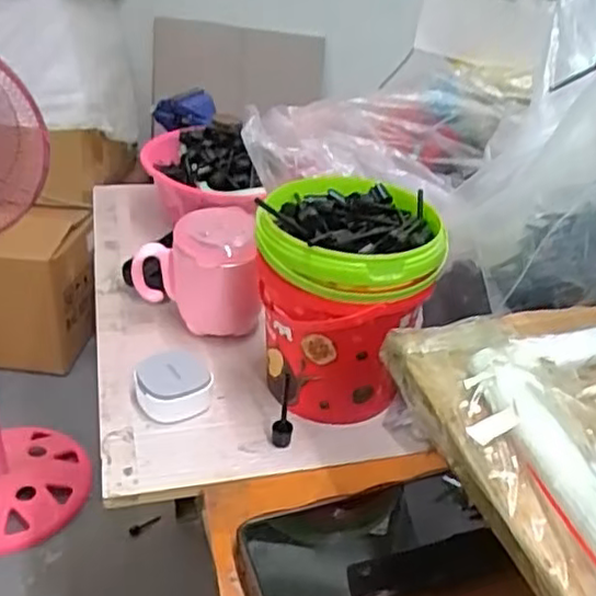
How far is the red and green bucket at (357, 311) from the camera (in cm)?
53.8
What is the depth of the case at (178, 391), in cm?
54.1
